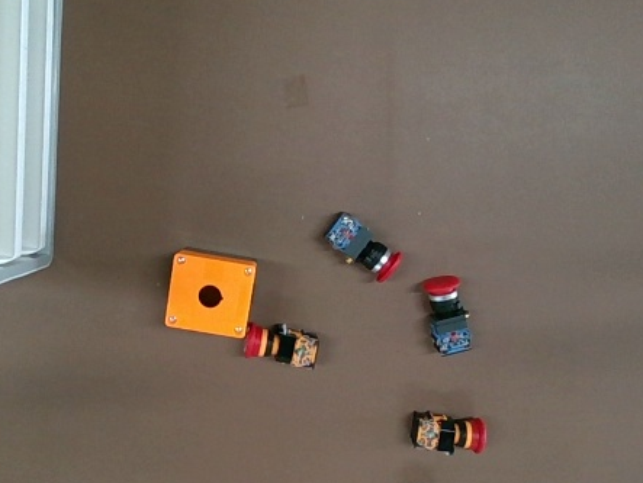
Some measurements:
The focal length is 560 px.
What depth does the camera see point (238, 245) at? (Unit: mm) -> 583
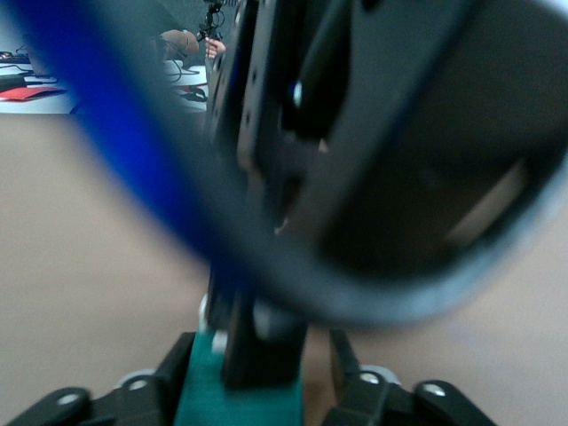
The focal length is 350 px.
What depth does the camera see point (40, 214) at? (Unit: mm) -> 283
